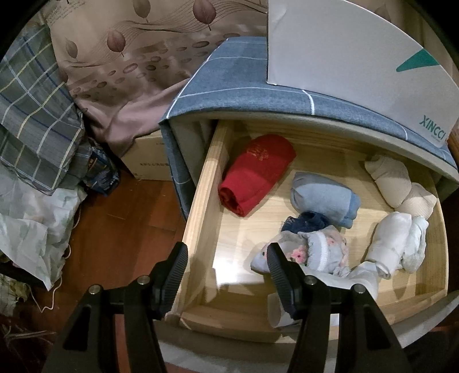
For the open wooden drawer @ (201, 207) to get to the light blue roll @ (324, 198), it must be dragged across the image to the right.
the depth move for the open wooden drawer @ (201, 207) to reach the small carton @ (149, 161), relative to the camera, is farther
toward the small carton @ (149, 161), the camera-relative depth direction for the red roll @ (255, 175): farther
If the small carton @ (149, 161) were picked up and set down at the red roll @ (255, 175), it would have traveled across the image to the right.
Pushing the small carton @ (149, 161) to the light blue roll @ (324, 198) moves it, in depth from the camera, closer
